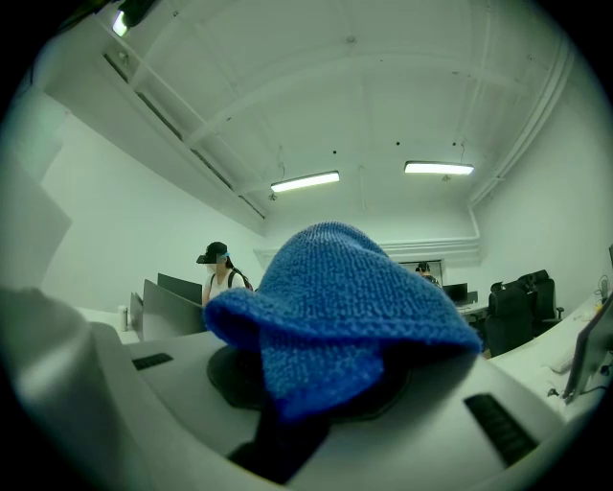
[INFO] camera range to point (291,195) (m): 3.3
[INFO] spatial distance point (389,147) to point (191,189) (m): 3.6
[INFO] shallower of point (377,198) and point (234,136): point (234,136)
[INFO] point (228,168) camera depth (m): 2.7
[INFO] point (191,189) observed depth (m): 2.1
